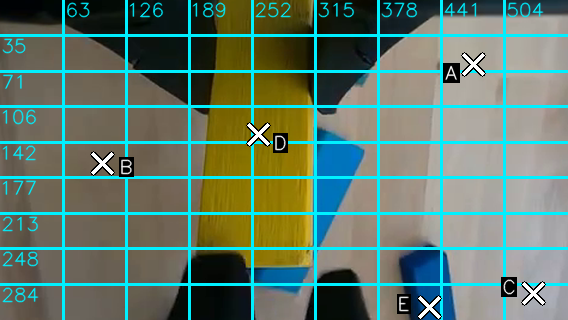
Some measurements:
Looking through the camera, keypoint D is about 9 cm away.
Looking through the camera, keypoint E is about 22 cm away.
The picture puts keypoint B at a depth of 16 cm.
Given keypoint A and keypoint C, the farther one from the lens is keypoint C.
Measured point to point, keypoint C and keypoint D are 29 cm apart.
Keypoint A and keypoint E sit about 14 cm from each other.
